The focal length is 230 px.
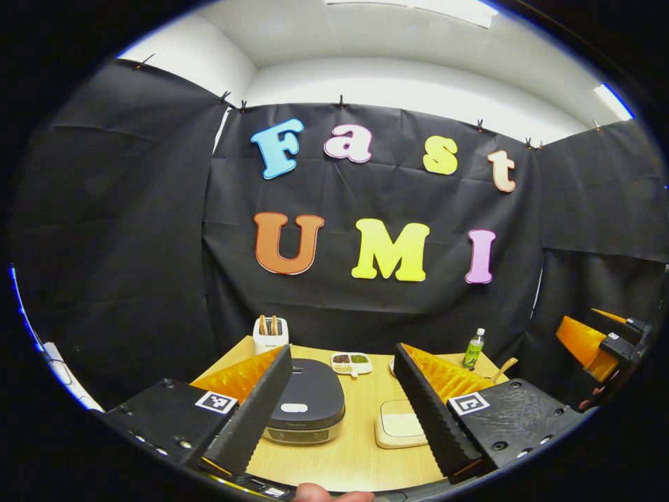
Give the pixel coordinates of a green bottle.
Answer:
[474, 348]

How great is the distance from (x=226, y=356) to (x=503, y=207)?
1.446m

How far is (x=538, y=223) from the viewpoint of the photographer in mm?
786

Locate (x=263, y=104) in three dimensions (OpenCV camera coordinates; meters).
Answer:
(-0.407, -0.908, 0.921)

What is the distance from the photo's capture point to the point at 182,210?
2.595ft

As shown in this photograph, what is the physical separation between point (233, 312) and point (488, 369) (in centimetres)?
115.5

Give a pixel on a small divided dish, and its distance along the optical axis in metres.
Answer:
[351, 362], 0.713 metres

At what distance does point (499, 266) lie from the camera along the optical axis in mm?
858

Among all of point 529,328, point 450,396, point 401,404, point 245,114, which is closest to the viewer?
point 450,396

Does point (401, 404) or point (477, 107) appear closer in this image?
point (401, 404)

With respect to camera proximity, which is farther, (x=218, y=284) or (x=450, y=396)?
(x=218, y=284)

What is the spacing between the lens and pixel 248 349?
2.583 ft

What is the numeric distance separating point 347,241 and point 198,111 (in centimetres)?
102.6

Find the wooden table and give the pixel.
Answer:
[352,446]

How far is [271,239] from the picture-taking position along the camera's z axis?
3.164 ft

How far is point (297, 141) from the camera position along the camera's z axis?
937mm

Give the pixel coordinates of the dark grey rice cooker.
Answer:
[309,402]

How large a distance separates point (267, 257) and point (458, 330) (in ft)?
3.209

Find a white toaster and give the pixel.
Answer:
(270, 332)

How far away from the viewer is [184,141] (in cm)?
69.5

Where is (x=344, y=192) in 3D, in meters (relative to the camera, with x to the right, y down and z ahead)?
(0.042, -0.295, 0.949)

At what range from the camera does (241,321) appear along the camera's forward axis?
3.195 feet
